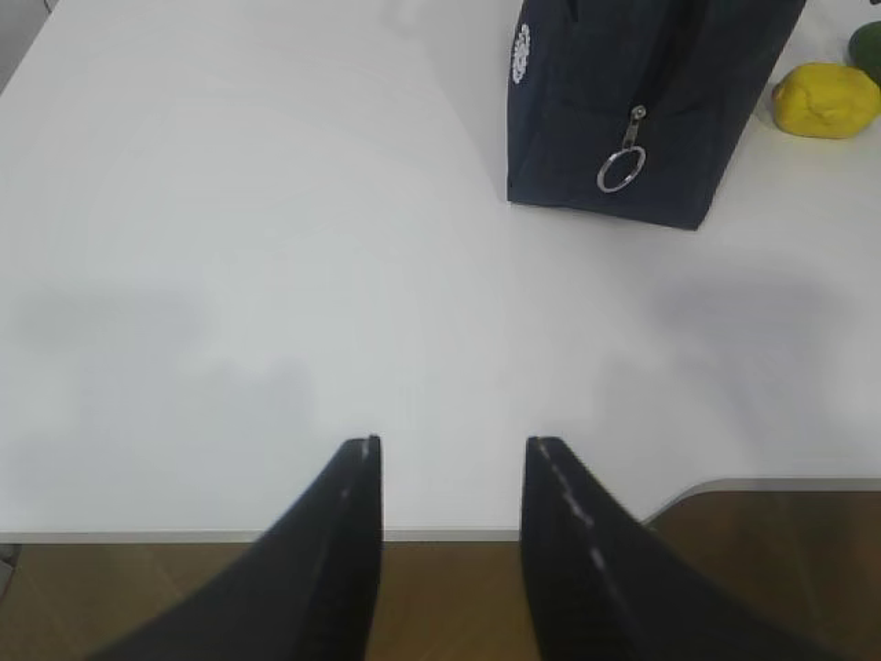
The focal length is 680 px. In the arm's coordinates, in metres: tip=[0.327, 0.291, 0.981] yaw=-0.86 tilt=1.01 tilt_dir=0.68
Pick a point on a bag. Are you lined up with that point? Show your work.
Bag: at (635, 92)
Spot straight below the gripper: (426, 652)
Offset right in the picture ≈ 0.072 m
Offset up in the picture ≈ 0.181 m
Picture right, in the arm's axes = (cos(yaw), sin(yaw)) = (cos(-0.86), sin(-0.86)) = (0.652, -0.758)
Picture up, in the arm's axes = (-sin(yaw), cos(yaw)) = (0.758, 0.652)
Move = offset right × picture right + offset up × picture up = 0.072 × (0.652, -0.758) + 0.181 × (0.758, 0.652) = (0.184, 0.063) m
New position = tip + move = (0.327, 0.291) + (0.184, 0.063) = (0.511, 0.354) m
Distance to move = √(0.184² + 0.063²) = 0.194 m
Lined up (within 0.02 m)? 0.194 ≥ 0.02, so no
